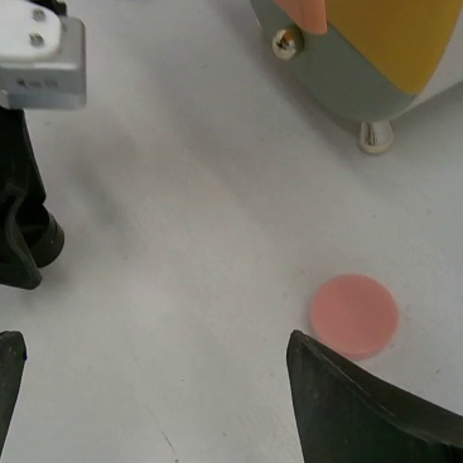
<question>How far across, left or right, is the flat pink round compact from the jaws? Round it.</question>
<answer>Maybe 12 centimetres to the right.</answer>
<question>how far do I still have to push forward to be even with the flat pink round compact
Round it.</question>
<answer>11 centimetres from the fingertips.</answer>
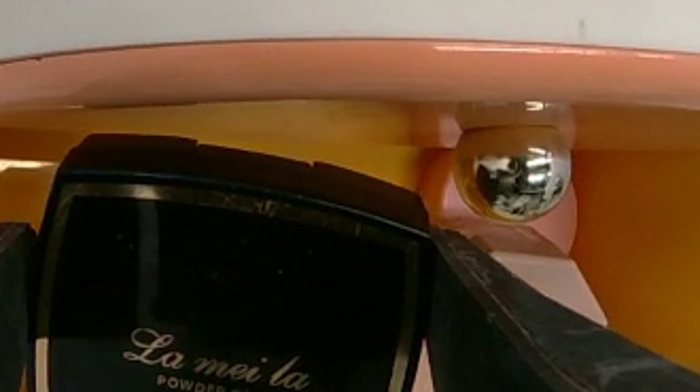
<question>How far across, left or right, is the open yellow plastic drawer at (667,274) from the jaws? Round it.</question>
<answer>Maybe 13 centimetres to the right.</answer>
<question>how far do I still have to push forward to be even with the open yellow plastic drawer
Round it.</question>
<answer>5 centimetres from the fingertips.</answer>
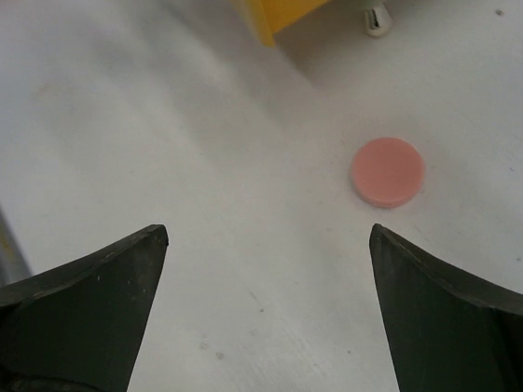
<question>How far across, left or right, is the pink compact from the jaws? Round it.</question>
<answer>Maybe 9 centimetres to the right.</answer>
<question>how far do I still have to push forward to be even with the pink compact
Round it.</question>
<answer>11 centimetres from the fingertips.</answer>
